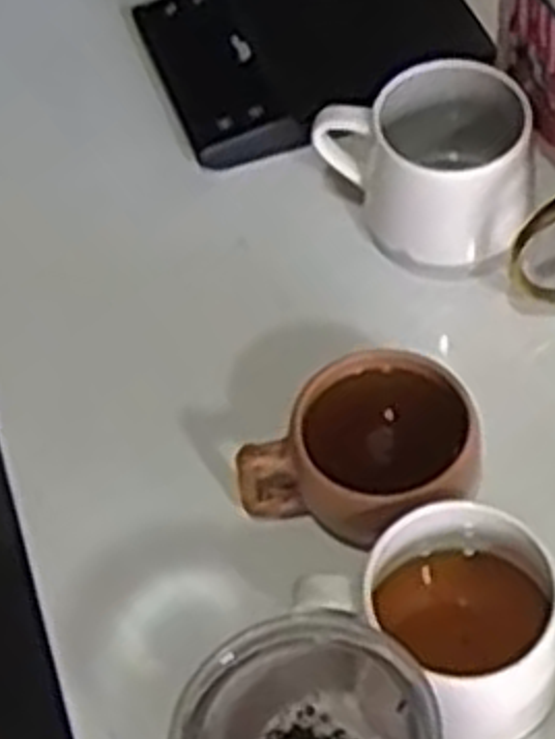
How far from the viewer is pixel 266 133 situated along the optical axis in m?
0.710

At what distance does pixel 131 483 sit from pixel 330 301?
0.143m

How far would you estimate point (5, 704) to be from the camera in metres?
1.556

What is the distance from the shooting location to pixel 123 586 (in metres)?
0.585

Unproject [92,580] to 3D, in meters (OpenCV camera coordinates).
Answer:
(-0.083, 0.096, 0.588)

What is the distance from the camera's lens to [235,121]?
710mm

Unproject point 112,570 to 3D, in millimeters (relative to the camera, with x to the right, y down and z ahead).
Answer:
(-74, 91, 590)

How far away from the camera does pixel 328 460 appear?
56.1cm

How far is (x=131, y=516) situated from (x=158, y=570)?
0.034 meters

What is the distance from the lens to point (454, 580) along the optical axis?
1.863 ft

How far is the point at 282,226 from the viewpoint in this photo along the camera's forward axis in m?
0.700

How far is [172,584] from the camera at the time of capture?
1.918 feet

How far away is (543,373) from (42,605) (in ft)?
0.877

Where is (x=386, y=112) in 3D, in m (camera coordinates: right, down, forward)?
(0.056, -0.129, 0.661)

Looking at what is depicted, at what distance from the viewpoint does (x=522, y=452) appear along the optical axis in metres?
0.623
